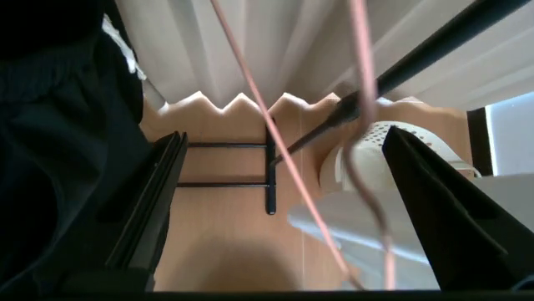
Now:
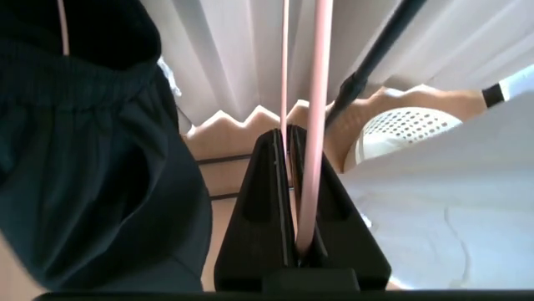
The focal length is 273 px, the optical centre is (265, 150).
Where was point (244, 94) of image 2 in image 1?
[226, 82]
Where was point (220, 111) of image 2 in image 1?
[199, 92]
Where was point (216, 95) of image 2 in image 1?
[196, 76]
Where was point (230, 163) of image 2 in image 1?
[204, 149]
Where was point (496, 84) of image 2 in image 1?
[482, 108]
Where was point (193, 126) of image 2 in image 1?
[167, 103]
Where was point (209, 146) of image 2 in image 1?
[182, 129]
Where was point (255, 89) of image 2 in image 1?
[238, 78]
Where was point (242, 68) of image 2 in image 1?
[227, 51]
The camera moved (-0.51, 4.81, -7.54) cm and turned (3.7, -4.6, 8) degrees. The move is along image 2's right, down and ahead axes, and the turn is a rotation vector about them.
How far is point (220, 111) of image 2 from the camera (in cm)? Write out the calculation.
Match in image 1: (199, 92)
Lens distortion: small
Without the rotation = (199, 92) rotated by (-3.7, 4.6, -8) degrees = (216, 119)
Shift in y = 119 - 111 = 8 px, too small to triangulate
Depth by eye ~ 129.2 cm
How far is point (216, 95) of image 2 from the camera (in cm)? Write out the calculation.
Match in image 1: (196, 76)
Lens distortion: small
Without the rotation = (196, 76) rotated by (-3.7, 4.6, -8) degrees = (212, 104)
Shift in y = 104 - 95 = 9 px, too small to triangulate
Depth by eye ~ 111.0 cm
